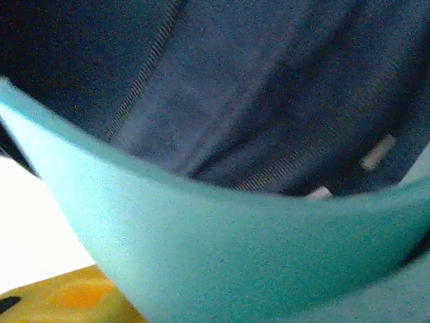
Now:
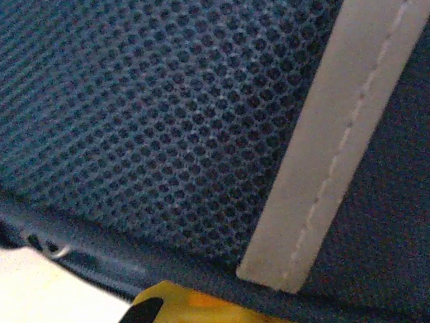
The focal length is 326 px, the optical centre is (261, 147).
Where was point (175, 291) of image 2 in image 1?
on the gripper
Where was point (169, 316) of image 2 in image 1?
on the gripper
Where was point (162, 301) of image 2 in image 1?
on the gripper
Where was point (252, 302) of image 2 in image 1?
on the gripper
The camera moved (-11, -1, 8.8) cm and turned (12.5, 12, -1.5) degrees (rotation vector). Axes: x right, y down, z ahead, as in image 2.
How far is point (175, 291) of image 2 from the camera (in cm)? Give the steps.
Match in image 1: it moves with the camera, so can't triangulate
Depth by eye ≈ 6.7 cm
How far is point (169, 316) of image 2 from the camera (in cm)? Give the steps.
Match in image 1: it moves with the camera, so can't triangulate
Depth by eye ≈ 5.9 cm
